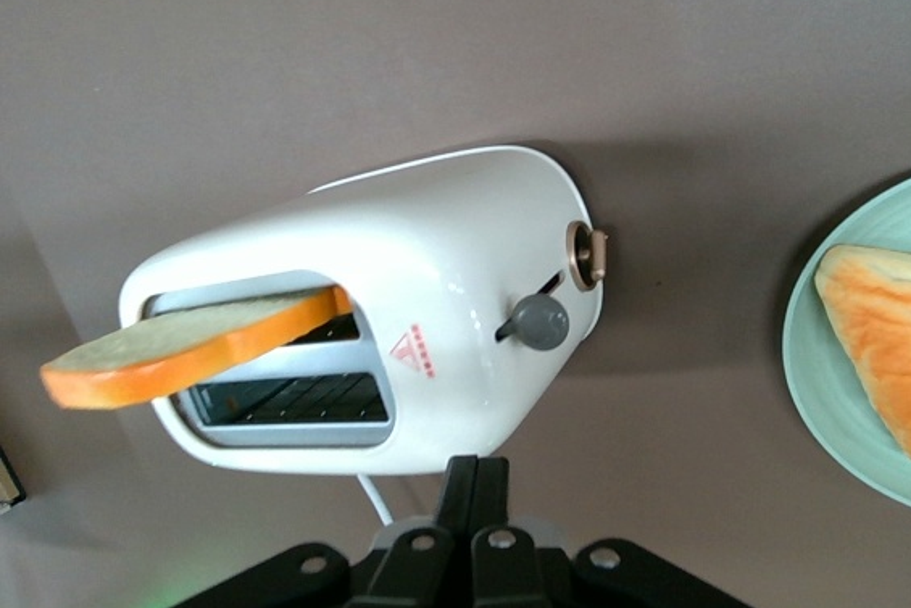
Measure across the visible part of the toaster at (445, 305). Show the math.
Real size ≈ 25.8 cm
Edge pixels: (153, 406), (603, 251)
Size in the image = √((603 - 153)² + (406 - 251)²) = 476 px
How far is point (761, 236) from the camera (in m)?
0.342
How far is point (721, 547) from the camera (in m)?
0.417
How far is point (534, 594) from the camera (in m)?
0.090
